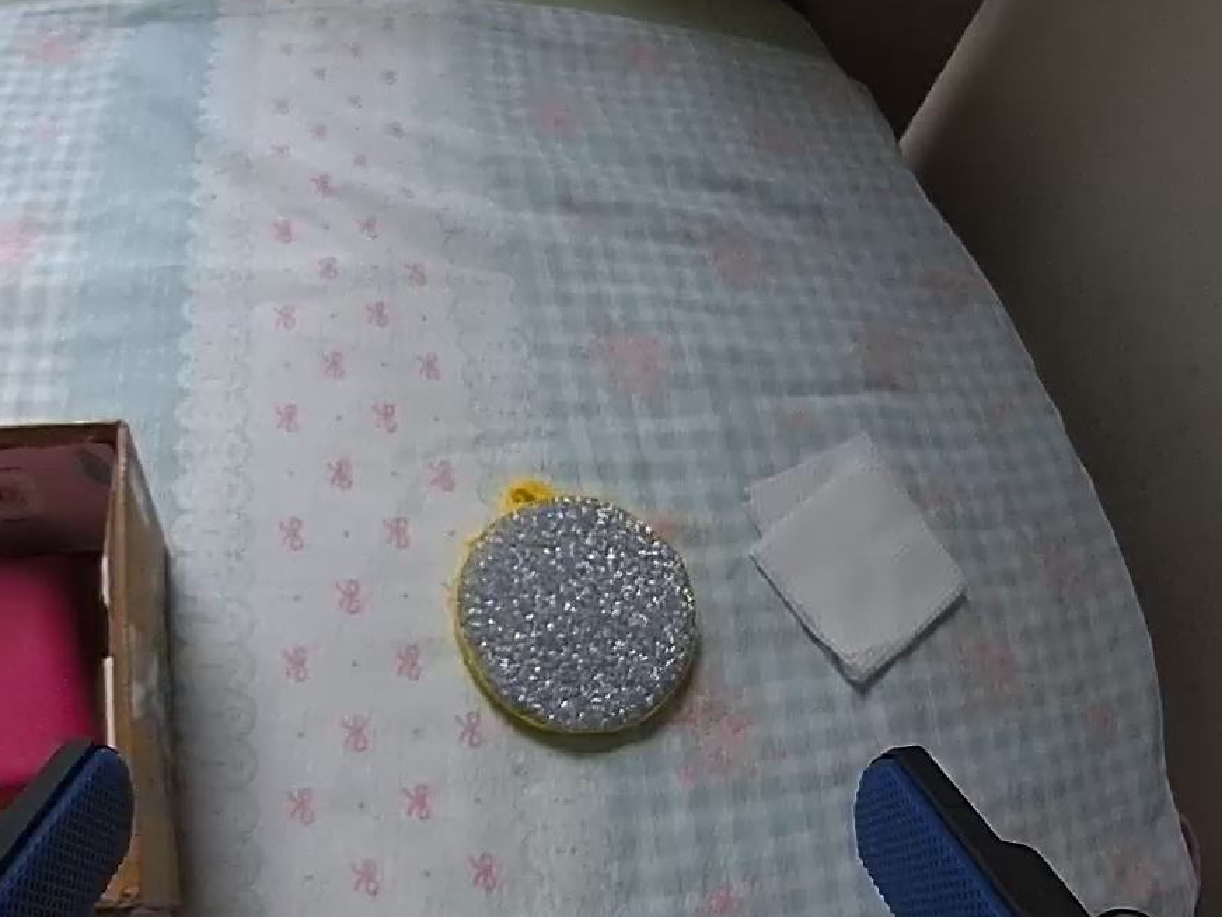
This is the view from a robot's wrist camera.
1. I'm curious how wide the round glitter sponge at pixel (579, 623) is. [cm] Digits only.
11
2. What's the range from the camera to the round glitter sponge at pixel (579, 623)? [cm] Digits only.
37
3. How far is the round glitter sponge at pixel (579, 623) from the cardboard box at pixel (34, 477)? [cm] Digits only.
23
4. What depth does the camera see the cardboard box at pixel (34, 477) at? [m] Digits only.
0.30
